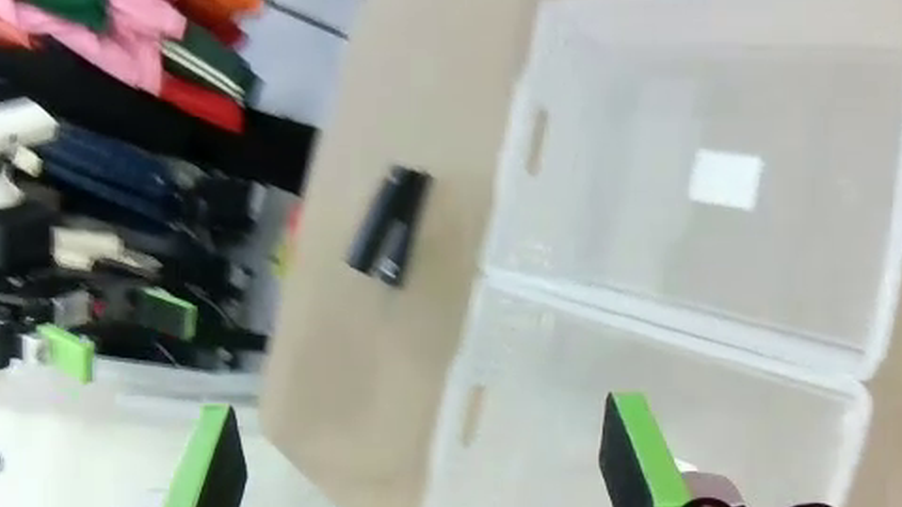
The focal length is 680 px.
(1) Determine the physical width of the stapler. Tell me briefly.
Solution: Edge to edge, the stapler spans 5.3 cm.
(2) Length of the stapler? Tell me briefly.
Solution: The longest visible dimension of the stapler is 11.1 cm.
